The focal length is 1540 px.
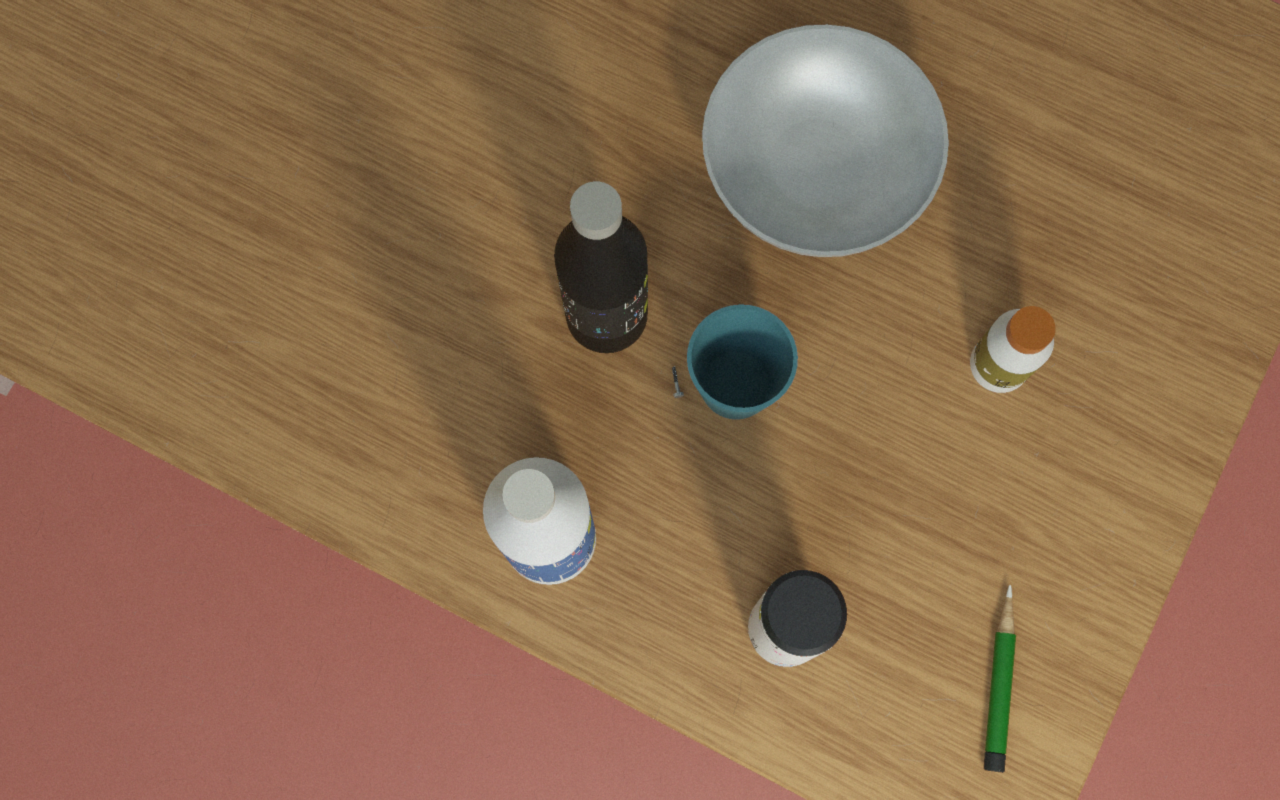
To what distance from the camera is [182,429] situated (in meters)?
1.107

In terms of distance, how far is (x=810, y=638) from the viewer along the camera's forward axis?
3.081ft

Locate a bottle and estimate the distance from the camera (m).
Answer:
(540, 520), 0.906 m

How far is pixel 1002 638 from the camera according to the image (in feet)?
3.470

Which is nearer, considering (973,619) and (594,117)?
(973,619)

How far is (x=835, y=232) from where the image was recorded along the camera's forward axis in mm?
1124

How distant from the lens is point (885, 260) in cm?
113.1

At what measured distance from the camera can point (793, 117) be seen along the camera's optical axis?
1.151 m

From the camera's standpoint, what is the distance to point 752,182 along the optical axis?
1136mm

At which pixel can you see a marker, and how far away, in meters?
(1000, 690), 1.049 meters

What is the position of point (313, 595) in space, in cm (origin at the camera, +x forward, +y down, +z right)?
(172.9, 21.9, -36.6)

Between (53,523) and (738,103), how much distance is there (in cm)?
102.5

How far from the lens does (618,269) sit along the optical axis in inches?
37.82

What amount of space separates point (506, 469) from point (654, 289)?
9.09 inches

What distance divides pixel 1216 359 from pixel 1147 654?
688mm

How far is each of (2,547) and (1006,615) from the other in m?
1.188

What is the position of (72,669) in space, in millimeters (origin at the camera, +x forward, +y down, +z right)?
(1713, 300, -631)

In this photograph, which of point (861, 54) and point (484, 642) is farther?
point (484, 642)

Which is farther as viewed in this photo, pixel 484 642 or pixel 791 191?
pixel 484 642
